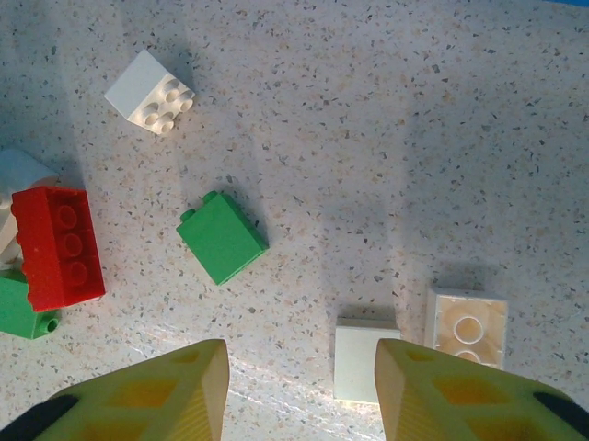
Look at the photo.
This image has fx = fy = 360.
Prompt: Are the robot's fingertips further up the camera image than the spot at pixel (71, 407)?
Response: yes

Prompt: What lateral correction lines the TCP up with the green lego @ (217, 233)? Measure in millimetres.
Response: left: 42

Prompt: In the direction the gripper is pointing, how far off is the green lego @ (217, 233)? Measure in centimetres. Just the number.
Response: 9.7

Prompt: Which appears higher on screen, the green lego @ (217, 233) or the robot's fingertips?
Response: the green lego @ (217, 233)

